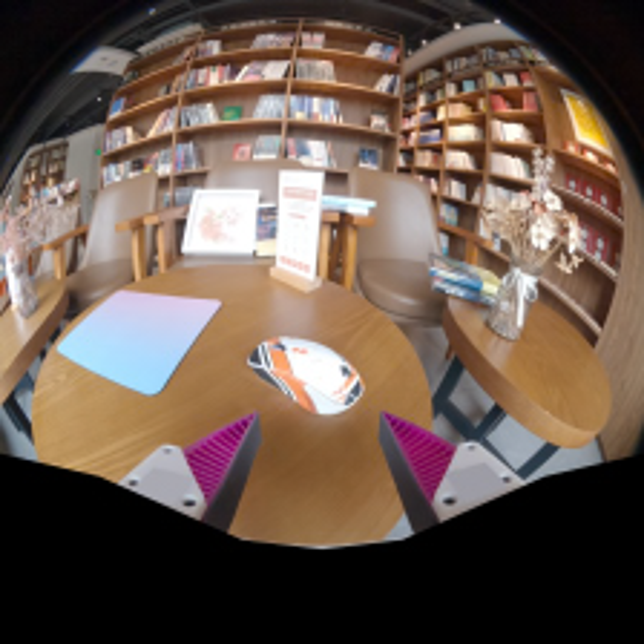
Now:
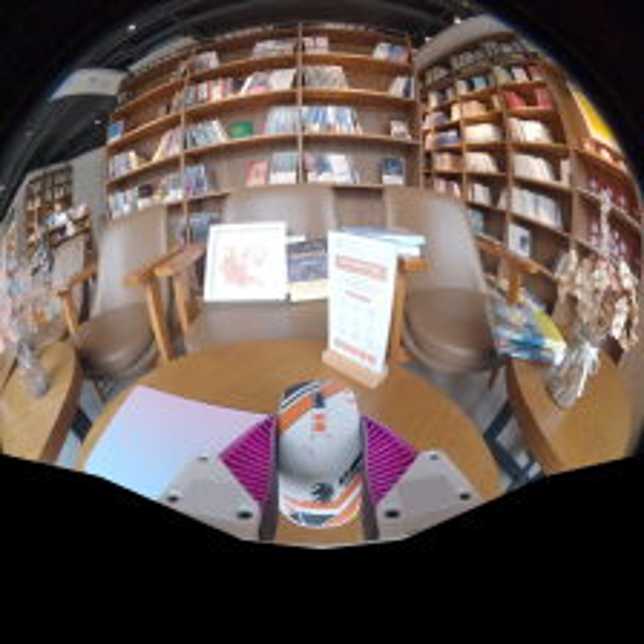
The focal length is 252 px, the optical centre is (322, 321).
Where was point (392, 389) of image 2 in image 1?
[323, 294]
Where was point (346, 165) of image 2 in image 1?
[324, 151]
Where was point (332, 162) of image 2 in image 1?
[311, 148]
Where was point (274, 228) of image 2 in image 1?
[249, 194]
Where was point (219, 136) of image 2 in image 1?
[211, 118]
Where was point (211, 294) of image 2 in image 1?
[188, 246]
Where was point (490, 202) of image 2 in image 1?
[464, 198]
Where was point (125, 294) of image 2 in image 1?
[111, 251]
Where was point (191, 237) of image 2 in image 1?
[174, 209]
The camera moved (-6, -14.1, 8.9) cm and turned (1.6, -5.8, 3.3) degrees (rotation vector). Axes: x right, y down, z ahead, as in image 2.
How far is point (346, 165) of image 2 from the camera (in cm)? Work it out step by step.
Same point in image 1: (324, 151)
Lens distortion: too large to triangulate
Depth ≈ 147.3 cm
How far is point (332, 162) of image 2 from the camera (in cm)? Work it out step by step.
Same point in image 1: (311, 148)
Lens distortion: too large to triangulate
Depth ≈ 145.3 cm
